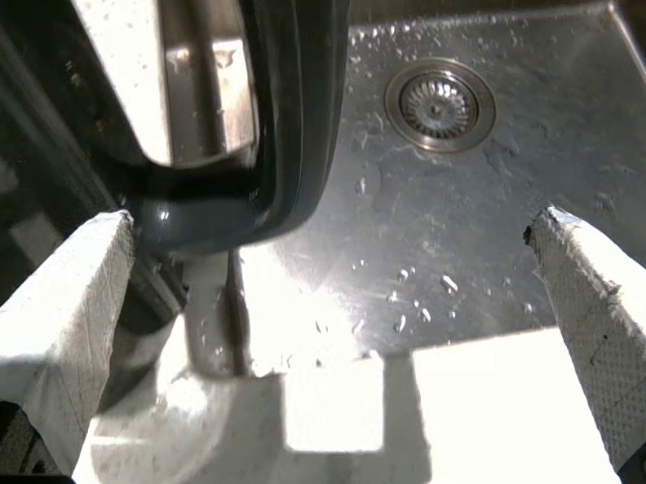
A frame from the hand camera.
1. How far from the camera would you say the counter at <497, 434> is? Tell me briefly.
About 25.1 centimetres.
2. Which object, point <425, 314> or point <545, 6>, has more distance to the camera? Answer in a sentence.
Point <545, 6> is the farther one.
3. What's the depth to point <542, 455>? Answer in a sentence.
It's about 24.8 centimetres away.
4. From the camera, how far is point <518, 214>? Answer in a sentence.
That's 49.0 centimetres.
5. Estimate depth: point <475, 264>. Answer in a sentence.
The depth is 46.9 centimetres.
6. Under 30 centimetres from the camera, point <515, 145>?
No
7. the depth at point <518, 248>? Tell me briefly.
Maybe 47.8 centimetres.
